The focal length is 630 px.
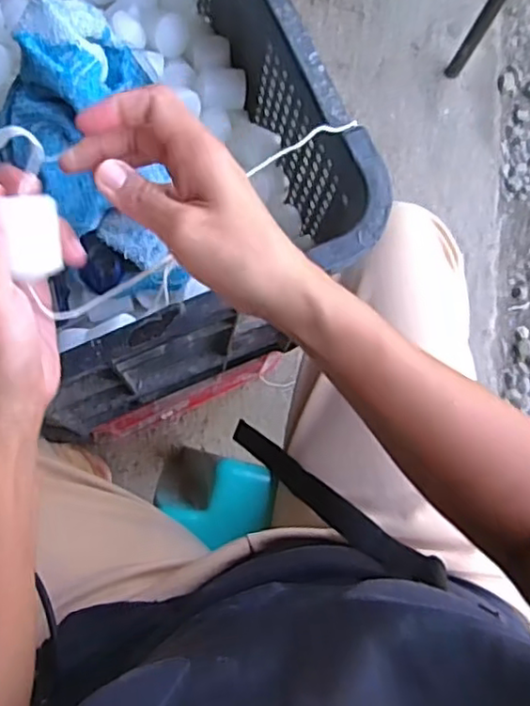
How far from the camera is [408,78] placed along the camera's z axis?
118.5 cm

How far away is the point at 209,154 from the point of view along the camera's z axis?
0.315 meters

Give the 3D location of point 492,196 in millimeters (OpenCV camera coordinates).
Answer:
(382, -266, 1147)

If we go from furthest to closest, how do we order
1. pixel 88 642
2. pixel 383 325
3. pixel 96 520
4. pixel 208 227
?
pixel 96 520 → pixel 88 642 → pixel 383 325 → pixel 208 227

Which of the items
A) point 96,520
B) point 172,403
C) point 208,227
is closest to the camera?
point 208,227

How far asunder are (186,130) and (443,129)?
3.135 feet

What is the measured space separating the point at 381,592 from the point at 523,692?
69mm

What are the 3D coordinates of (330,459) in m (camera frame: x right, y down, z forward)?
(0.053, 0.091, 0.547)

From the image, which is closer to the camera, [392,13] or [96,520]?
[96,520]

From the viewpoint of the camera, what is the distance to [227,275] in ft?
1.033

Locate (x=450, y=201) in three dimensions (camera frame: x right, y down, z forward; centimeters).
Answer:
(30.6, -25.5, 112.3)

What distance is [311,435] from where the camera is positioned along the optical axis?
0.564m

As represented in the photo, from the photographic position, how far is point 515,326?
1.124 metres

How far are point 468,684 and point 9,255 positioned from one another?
0.274 meters

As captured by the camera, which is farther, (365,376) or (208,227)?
(365,376)

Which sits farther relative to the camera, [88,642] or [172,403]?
[172,403]

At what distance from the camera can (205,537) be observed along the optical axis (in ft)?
1.885

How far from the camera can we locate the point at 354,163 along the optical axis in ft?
1.531

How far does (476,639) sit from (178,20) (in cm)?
58.4

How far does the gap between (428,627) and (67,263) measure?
0.241m

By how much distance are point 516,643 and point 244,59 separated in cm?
52.5

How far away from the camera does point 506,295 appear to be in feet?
3.696

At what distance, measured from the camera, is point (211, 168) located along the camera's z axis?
12.37 inches
